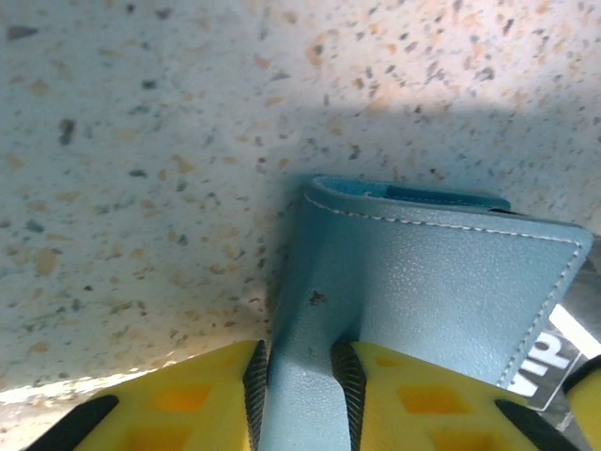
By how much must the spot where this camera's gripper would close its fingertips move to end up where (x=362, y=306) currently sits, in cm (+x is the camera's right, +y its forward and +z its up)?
(1.3, -0.8, 1.5)

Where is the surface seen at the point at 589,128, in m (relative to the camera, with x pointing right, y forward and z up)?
(0.108, 0.135, 0.036)

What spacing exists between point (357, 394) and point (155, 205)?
0.183 feet

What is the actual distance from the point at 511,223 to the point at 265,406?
0.249 ft

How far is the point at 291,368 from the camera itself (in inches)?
3.58

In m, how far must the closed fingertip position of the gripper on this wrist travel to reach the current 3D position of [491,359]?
0.05

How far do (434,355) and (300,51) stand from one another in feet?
0.26

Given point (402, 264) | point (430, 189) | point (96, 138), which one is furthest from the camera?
point (430, 189)

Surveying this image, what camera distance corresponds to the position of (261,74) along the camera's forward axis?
6.9cm

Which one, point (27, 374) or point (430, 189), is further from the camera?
point (430, 189)

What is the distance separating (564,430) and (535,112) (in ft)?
0.31

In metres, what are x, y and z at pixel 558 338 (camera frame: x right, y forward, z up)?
(0.068, 0.095, -0.030)

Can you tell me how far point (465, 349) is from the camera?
0.308 ft

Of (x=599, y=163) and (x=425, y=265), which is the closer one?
(x=425, y=265)

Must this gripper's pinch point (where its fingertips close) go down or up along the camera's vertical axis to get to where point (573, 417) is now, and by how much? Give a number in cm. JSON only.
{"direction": "down", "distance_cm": 1.9}

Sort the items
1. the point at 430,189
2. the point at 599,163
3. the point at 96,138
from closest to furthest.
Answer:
1. the point at 96,138
2. the point at 430,189
3. the point at 599,163

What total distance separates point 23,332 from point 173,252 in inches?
1.24

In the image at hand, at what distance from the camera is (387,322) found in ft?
0.29

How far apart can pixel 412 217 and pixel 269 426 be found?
6.9cm

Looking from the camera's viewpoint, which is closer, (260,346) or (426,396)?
(426,396)

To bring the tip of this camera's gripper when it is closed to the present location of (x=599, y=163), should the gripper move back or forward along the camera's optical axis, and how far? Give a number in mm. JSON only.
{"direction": "forward", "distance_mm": 59}

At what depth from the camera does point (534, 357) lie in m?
0.10

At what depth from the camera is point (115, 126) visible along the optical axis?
6.2cm

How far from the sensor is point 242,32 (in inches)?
2.54

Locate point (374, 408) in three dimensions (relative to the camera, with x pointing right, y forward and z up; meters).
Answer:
(0.013, 0.062, -0.031)

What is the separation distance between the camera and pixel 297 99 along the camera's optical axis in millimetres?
75

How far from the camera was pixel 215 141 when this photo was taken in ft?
0.23
